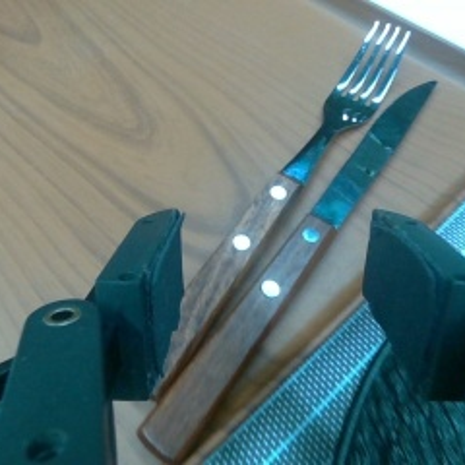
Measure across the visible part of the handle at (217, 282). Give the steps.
Physical span ~ 1.3 cm
Edge pixels: (199, 271), (230, 291)
Span in the image = sqrt((230 - 199)**2 + (291 - 271)**2) = 37 px
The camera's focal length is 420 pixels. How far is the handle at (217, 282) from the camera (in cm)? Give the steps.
Depth = focal length * physical span / span in the image = 420 * 1.3 / 37 = 14.8 cm
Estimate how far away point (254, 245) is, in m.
0.155
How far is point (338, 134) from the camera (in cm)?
19.4
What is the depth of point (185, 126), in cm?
20.0
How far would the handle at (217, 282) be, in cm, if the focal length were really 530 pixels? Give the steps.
Depth = focal length * physical span / span in the image = 530 * 1.3 / 37 = 18.6 cm
